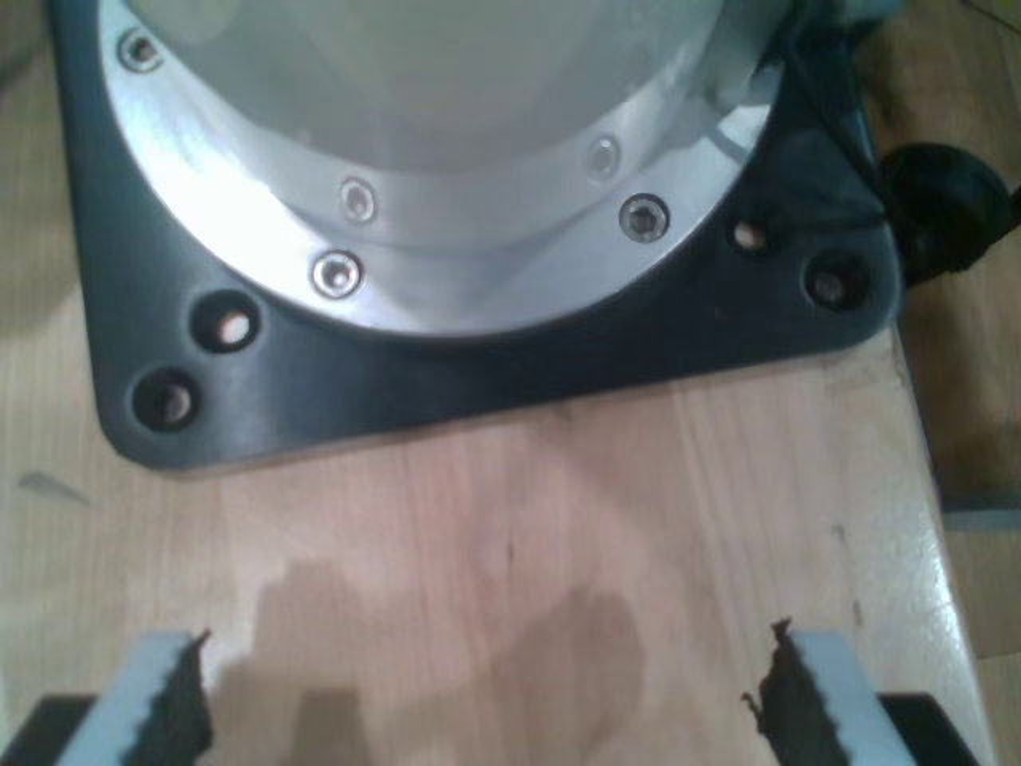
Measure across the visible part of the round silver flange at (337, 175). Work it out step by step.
Physical span ≈ 10.1 cm
Edges: (133, 154), (709, 215)
Apparent span = √((709 − 133)² + (215 − 154)²) = 579 px
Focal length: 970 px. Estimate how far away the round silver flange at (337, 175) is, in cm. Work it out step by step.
Distance = focal length × physical span / apparent span = 970 × 10.1 / 579 = 16.9 cm
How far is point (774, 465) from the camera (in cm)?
17.9
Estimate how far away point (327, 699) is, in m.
0.17
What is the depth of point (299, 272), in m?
0.17
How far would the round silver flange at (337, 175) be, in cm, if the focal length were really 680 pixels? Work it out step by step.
Distance = focal length × physical span / apparent span = 680 × 10.1 / 579 = 11.9 cm
